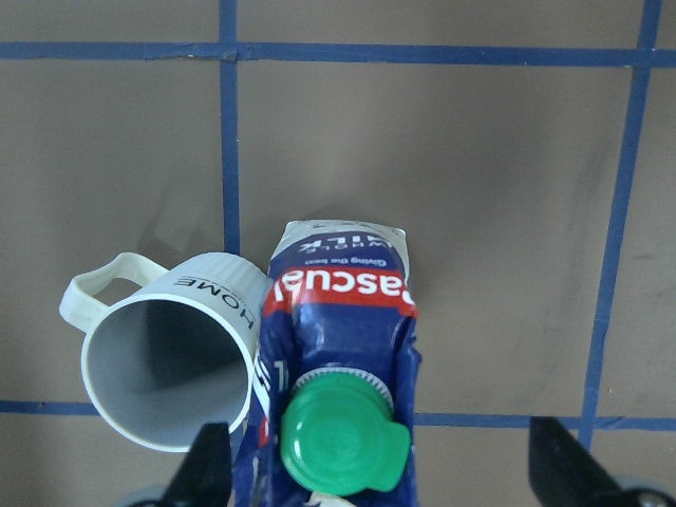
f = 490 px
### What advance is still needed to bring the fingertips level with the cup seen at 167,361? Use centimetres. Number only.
13.1

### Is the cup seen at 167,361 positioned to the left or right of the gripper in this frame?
left

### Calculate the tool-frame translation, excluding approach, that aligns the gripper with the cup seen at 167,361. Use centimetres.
left by 11.5, down by 2.2

